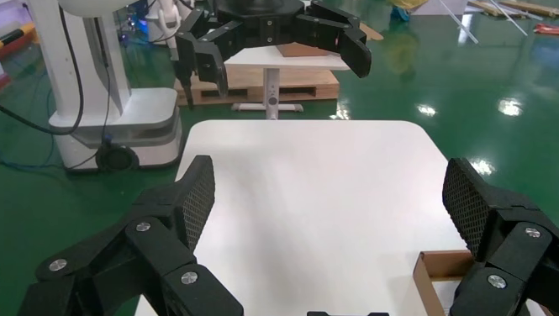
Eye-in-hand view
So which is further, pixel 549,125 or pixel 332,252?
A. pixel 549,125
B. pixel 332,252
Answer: A
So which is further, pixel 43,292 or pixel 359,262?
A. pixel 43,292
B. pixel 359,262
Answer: B
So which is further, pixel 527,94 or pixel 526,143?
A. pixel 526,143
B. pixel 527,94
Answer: B
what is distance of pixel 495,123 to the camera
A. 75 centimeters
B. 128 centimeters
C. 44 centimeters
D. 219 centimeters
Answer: D
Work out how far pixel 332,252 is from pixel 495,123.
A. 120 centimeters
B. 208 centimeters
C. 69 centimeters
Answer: B
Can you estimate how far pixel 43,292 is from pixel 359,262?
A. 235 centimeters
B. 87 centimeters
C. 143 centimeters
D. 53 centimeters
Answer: D
